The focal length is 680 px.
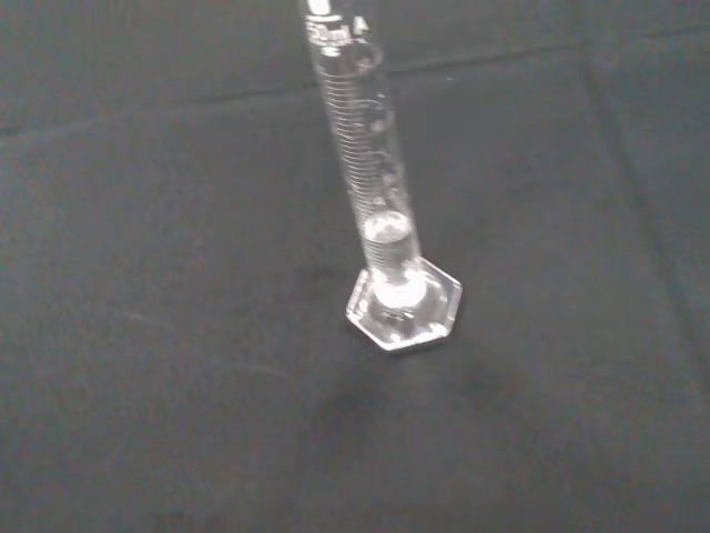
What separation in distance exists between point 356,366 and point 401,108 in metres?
0.218

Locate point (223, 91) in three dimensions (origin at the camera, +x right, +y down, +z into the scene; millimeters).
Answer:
(-107, -140, 542)

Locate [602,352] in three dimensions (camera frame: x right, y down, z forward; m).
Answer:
(0.119, 0.041, 0.330)

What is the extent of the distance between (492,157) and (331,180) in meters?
0.106

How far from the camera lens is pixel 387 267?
334mm

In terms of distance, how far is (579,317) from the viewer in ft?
1.135

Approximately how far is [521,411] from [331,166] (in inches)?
8.58

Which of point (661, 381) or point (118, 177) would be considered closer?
point (661, 381)

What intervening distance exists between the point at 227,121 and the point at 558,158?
24.5cm

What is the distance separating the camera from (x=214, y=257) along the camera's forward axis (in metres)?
0.422

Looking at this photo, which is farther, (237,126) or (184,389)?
(237,126)

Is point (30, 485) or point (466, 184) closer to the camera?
point (30, 485)

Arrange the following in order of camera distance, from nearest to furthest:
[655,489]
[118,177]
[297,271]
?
[655,489], [297,271], [118,177]

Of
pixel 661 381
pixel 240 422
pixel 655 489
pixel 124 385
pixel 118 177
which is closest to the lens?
pixel 655 489

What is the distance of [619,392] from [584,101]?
0.222 meters

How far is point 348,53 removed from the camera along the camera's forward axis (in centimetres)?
24.5

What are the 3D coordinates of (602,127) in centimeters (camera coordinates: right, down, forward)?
(15.6, -9.0, 43.6)

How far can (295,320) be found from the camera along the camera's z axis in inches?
14.86

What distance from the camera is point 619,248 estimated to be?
0.370m

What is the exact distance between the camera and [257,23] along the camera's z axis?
1.977ft

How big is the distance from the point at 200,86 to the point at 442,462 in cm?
38.0

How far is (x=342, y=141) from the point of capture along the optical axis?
28.0cm

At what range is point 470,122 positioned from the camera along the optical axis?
1.517 ft
